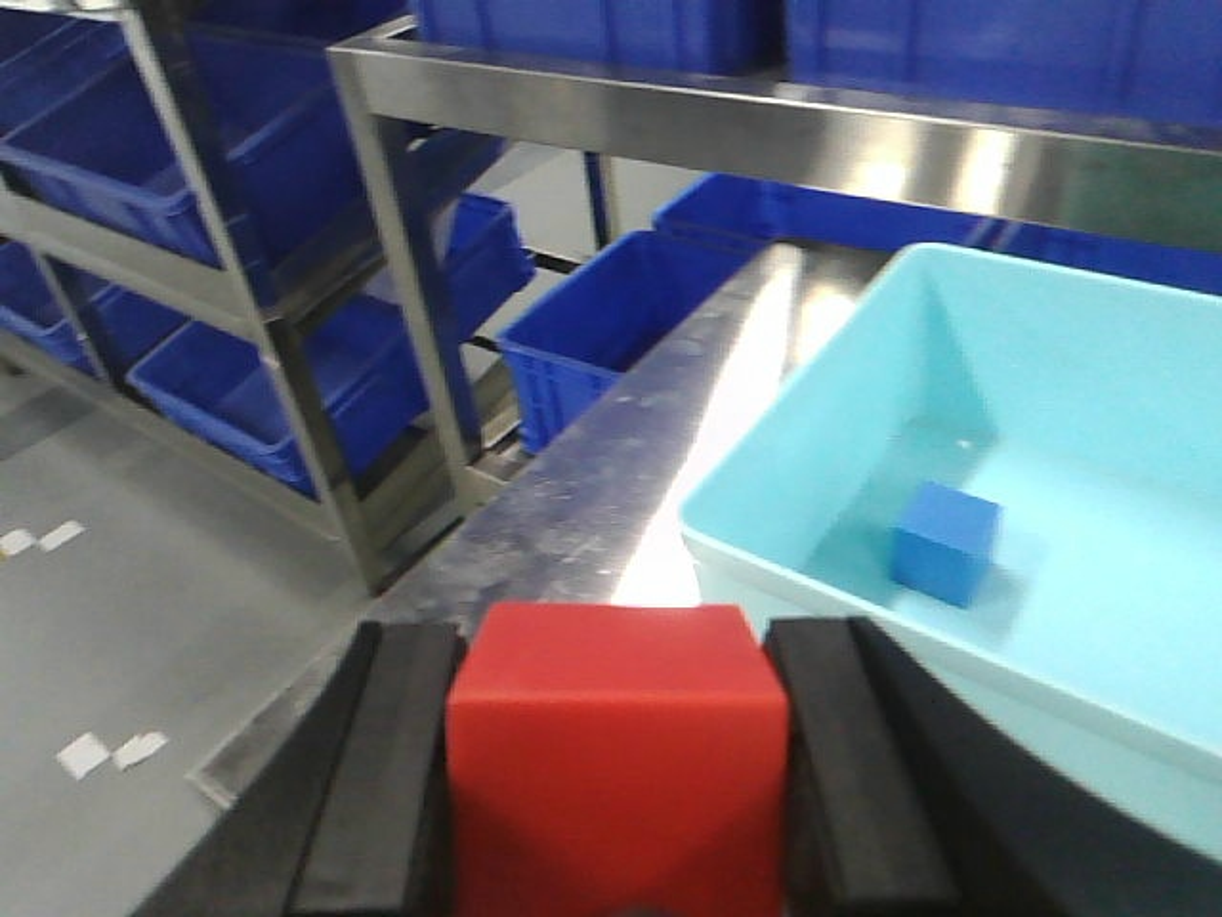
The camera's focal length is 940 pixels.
**Question:** Depth-wise, which is further back, the small blue cube @ (949,541) or the turquoise tub? Use a full sentence.
**Answer:** Seen from the camera, of the small blue cube @ (949,541) and the turquoise tub the further one is the turquoise tub.

**Question:** What's the grasp width for the small blue cube @ (949,541)? (in millimeters) Tell me briefly.
**Answer:** The small blue cube @ (949,541) has a width of 41 millimetres.

**Question:** How far would I have to move to get from the turquoise tub to the red cube @ (615,734) in a straight line? (in millimeters) Use a full sentence.
**Answer:** distance from the turquoise tub to the red cube @ (615,734) is roughly 388 millimetres

